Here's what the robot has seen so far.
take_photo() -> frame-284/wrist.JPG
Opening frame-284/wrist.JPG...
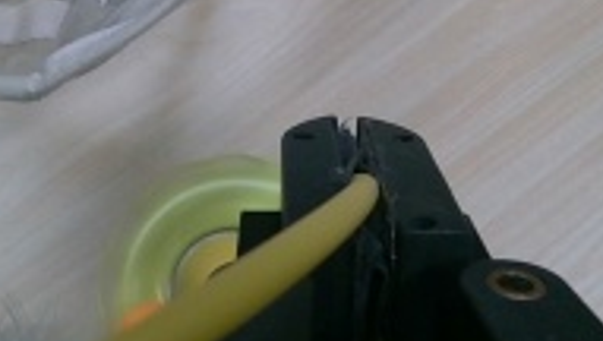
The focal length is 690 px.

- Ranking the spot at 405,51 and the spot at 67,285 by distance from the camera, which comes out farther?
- The spot at 405,51.
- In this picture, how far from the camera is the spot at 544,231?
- 288mm.
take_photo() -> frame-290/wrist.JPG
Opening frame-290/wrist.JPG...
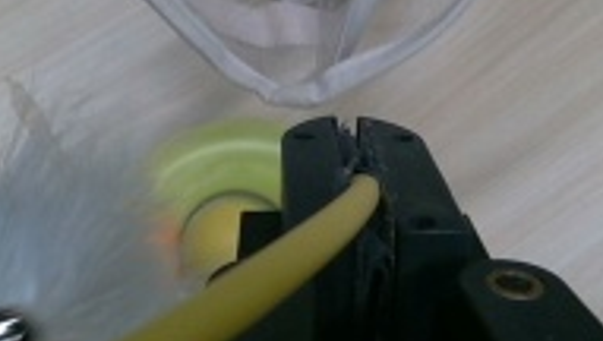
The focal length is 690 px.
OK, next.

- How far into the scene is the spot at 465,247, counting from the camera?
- 83mm.
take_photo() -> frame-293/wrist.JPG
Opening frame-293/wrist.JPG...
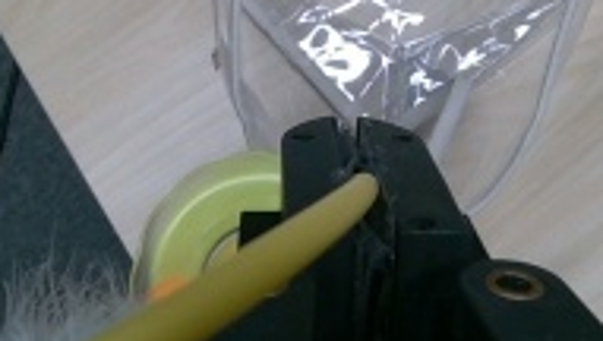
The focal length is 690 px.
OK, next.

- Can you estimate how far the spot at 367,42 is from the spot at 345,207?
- 359mm.
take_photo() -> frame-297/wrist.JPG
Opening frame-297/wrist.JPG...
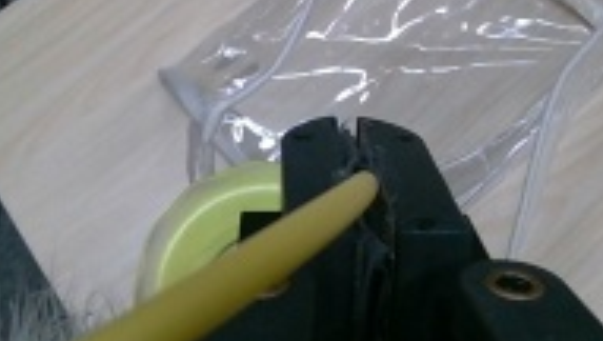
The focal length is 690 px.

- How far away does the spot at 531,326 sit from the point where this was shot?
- 68mm.
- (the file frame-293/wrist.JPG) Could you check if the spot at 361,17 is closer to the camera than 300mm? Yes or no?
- No.
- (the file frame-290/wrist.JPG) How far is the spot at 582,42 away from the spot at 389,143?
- 244mm.
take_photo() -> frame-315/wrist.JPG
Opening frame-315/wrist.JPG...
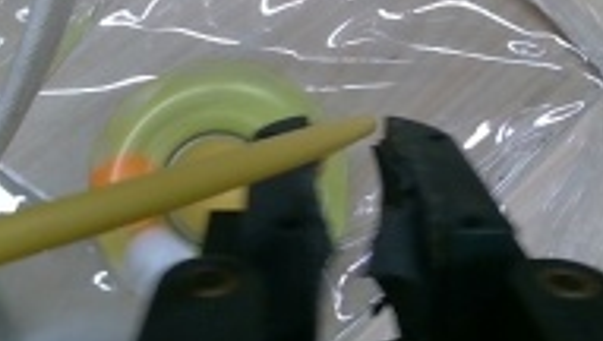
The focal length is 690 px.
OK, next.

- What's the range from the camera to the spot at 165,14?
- 282mm.
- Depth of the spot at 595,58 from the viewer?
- 297mm.
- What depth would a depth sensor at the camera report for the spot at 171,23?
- 281mm.
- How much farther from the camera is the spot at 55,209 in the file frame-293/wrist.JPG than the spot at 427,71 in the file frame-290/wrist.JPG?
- 775mm.
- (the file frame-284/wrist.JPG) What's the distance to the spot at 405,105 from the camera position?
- 296mm.
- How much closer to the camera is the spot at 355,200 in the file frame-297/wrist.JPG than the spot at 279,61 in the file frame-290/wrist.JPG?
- 145mm.
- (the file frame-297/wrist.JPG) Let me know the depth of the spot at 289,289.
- 76mm.
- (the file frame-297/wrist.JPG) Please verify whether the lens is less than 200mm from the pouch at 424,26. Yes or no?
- No.
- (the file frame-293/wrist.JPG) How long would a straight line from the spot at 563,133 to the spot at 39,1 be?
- 354mm.
